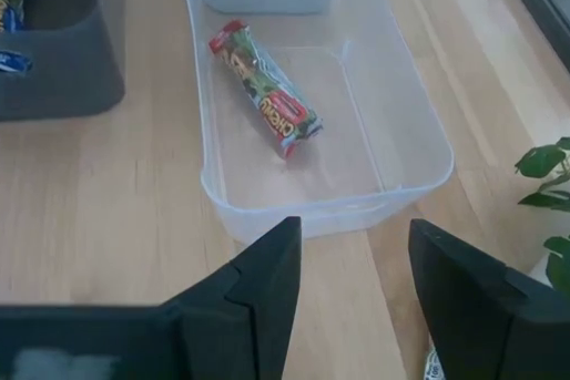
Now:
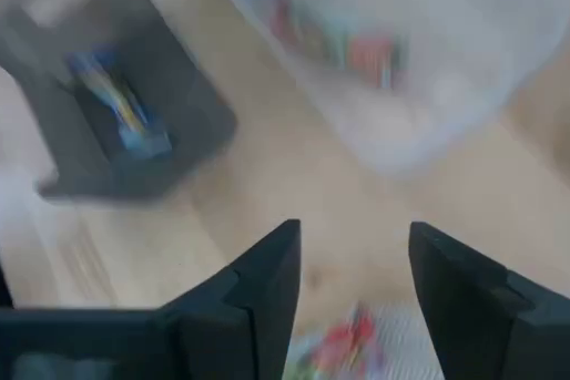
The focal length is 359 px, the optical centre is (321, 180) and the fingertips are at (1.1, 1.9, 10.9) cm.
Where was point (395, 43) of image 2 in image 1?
[309, 116]
